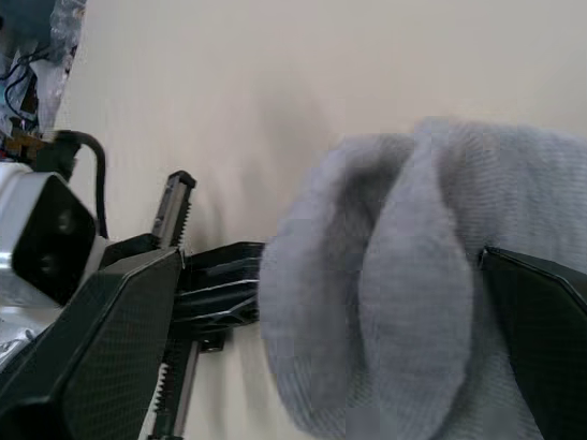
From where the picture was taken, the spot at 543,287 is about 7.5cm away.
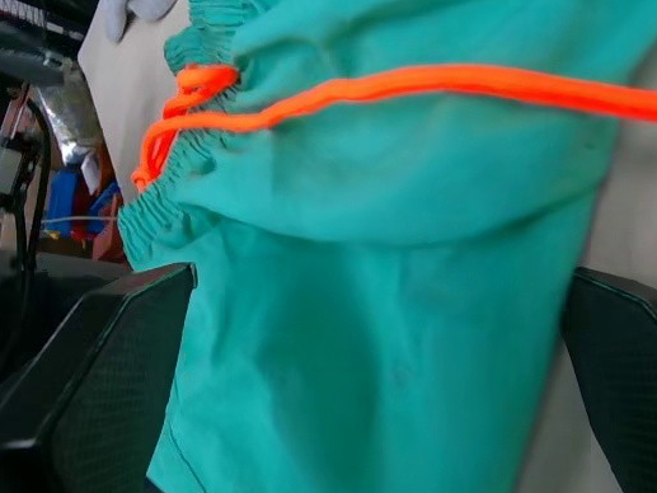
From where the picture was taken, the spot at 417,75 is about 9.2cm away.
